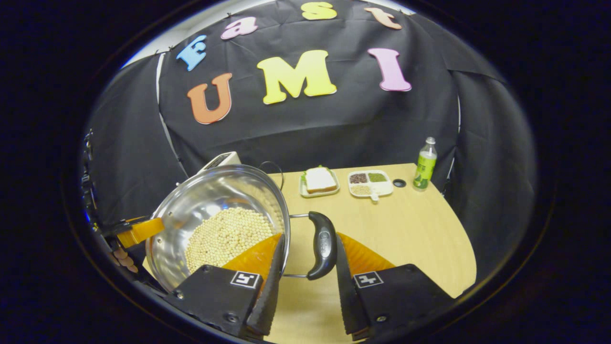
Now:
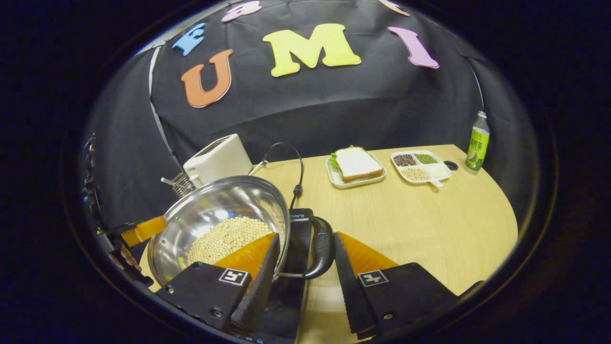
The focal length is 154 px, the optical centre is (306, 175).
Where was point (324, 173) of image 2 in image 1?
[297, 185]
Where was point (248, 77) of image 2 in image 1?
[245, 101]
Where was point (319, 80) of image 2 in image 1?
[301, 107]
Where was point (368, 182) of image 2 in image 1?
[324, 194]
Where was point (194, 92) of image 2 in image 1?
[200, 110]
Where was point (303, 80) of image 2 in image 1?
[288, 107]
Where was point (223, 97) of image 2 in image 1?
[225, 118]
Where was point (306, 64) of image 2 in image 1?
[291, 94]
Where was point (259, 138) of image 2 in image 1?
[253, 154]
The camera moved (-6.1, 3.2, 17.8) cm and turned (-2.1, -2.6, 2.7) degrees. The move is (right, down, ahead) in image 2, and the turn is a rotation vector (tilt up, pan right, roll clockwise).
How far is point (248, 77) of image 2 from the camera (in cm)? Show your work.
Same point in image 1: (245, 101)
Lens distortion: too large to triangulate
Depth ~ 47.3 cm
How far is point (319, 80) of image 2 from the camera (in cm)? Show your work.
Same point in image 1: (301, 107)
Lens distortion: too large to triangulate
Depth ~ 48.1 cm
